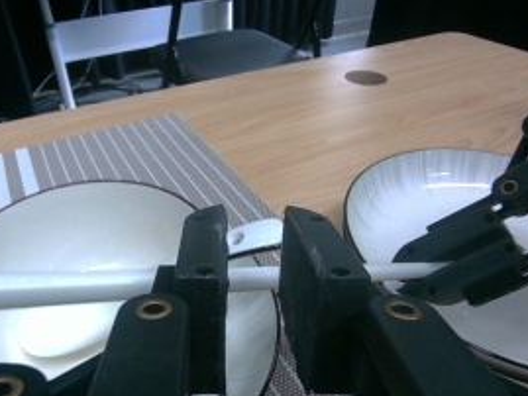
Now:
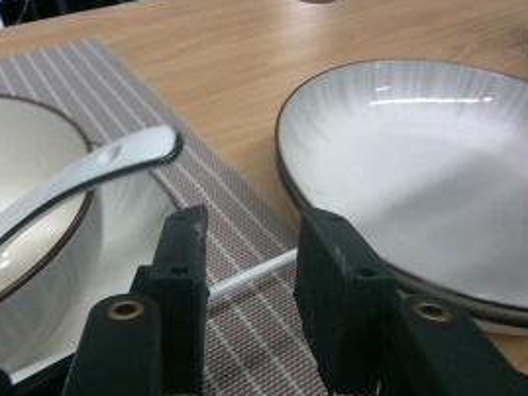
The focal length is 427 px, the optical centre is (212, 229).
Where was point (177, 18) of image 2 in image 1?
[244, 97]
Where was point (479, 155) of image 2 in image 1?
[522, 235]
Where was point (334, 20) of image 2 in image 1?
[385, 102]
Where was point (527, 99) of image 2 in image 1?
out of view
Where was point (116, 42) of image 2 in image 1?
[193, 118]
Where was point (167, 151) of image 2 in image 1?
[280, 240]
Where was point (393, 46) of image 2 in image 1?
[440, 127]
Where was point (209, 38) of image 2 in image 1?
[273, 116]
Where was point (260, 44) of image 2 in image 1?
[318, 123]
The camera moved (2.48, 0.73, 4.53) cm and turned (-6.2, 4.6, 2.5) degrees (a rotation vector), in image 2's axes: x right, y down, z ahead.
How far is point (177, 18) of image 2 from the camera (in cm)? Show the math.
Match in image 1: (244, 97)
Lens distortion: small
Without the rotation = (244, 97) rotated by (6.2, -4.6, -2.5) degrees = (203, 44)
Parallax in x = 203 − 177 = 26 px
Pixels from centre = 203 − 212 = -9 px
Depth = (focal length × move right − pixels from centre × move ahead) ÷ parallax = (427 × 2.48 − (-9) × 4.53) ÷ 26 = (1058.96 − (-40.77)) ÷ 26 = 1099.73 ÷ 26 = 42.3 cm
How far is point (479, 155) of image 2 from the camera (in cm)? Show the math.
Match in image 1: (522, 235)
Lens distortion: small
Without the rotation = (522, 235) rotated by (6.2, -4.6, -2.5) degrees = (473, 177)
Parallax in y = 177 − 155 = 22 px
Pixels from centre = 177 − 229 = -52 px
Depth = (focal length × move down − pixels from centre × move ahead) ÷ parallax = (427 × 0.73 − (-52) × 4.53) ÷ 22 = (311.71 − (-235.56)) ÷ 22 = 547.27 ÷ 22 = 24.9 cm
